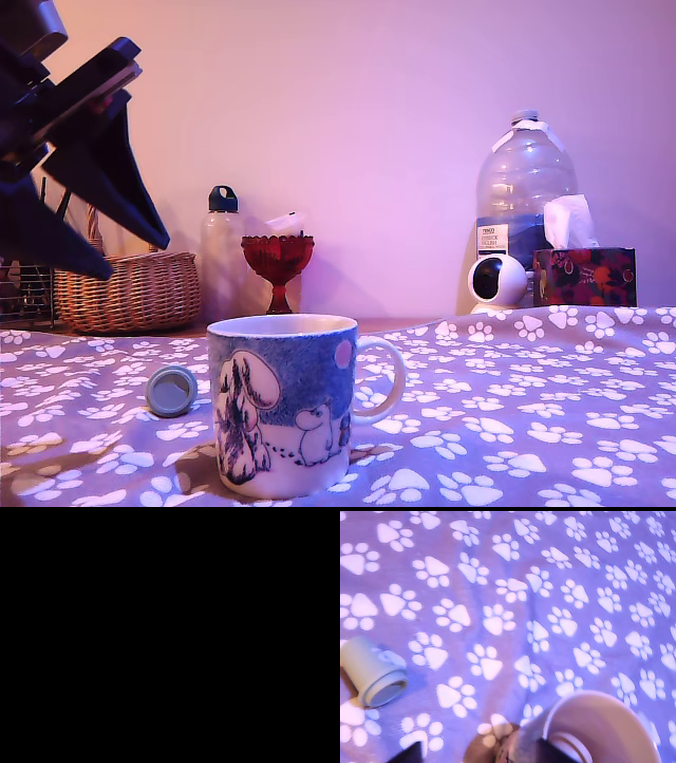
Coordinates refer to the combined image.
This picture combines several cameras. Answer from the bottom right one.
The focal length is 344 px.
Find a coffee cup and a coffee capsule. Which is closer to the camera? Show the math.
Coffee cup: pixel (599, 751), depth ≈ 24.4 cm
Coffee capsule: pixel (372, 671), depth ≈ 22.1 cm
Compare the depths: 22.1 < 24.4
Answer: coffee capsule
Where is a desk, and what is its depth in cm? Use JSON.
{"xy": [616, 580], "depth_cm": 39.0}
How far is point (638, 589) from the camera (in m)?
0.40
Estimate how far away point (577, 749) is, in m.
0.25
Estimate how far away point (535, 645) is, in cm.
31.3
